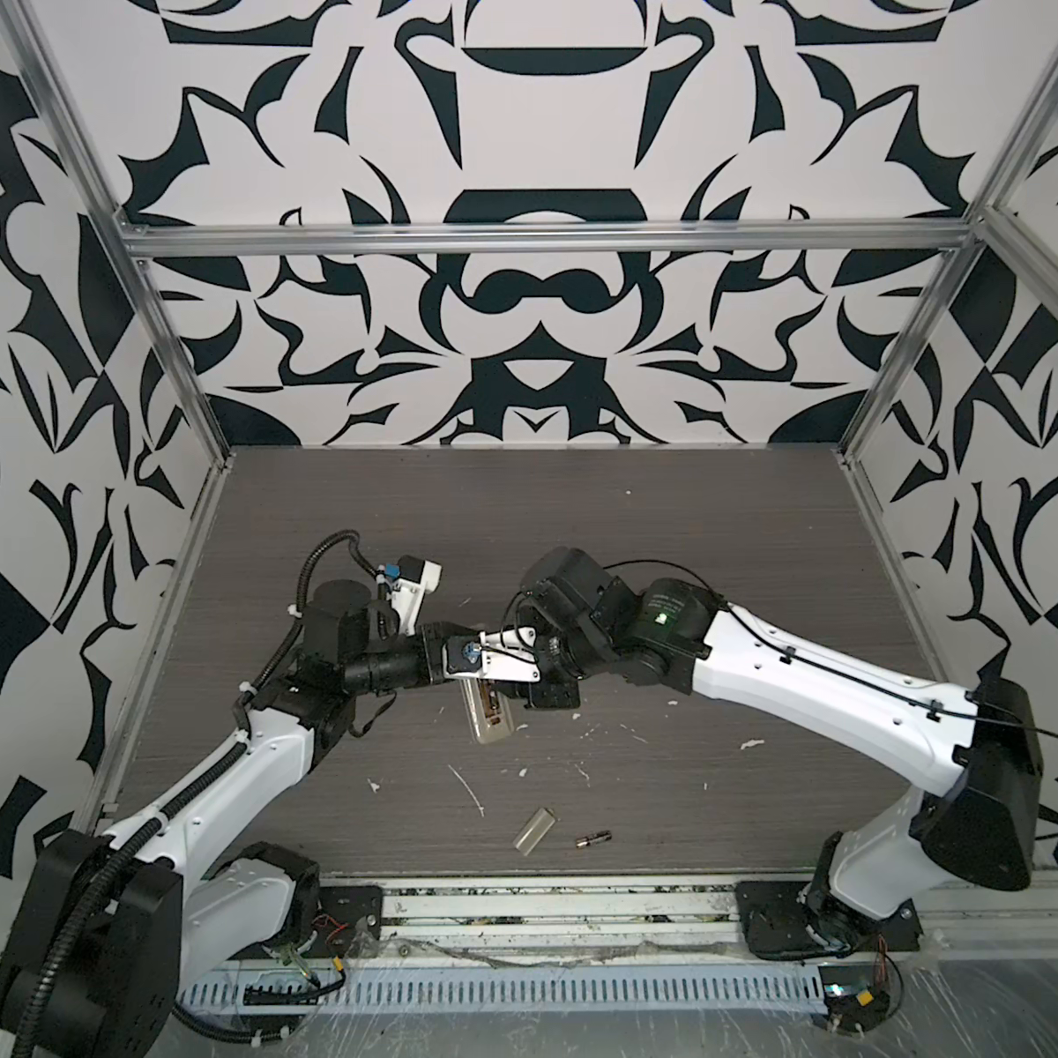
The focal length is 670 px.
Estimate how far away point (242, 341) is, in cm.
109.7
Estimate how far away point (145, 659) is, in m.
1.02
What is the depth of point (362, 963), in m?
0.73
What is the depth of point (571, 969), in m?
0.72
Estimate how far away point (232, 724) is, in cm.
56.7
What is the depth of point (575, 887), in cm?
78.5
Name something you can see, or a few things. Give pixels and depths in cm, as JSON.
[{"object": "small green circuit board", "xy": [854, 997], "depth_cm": 71.4}, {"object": "aluminium base rail", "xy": [479, 919], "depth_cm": 76.5}, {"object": "white slotted cable duct", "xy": [264, 985], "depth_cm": 73.8}]
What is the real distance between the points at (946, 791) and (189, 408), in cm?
117.2
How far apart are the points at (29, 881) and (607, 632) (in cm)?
42.9
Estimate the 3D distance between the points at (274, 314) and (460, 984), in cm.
94.4
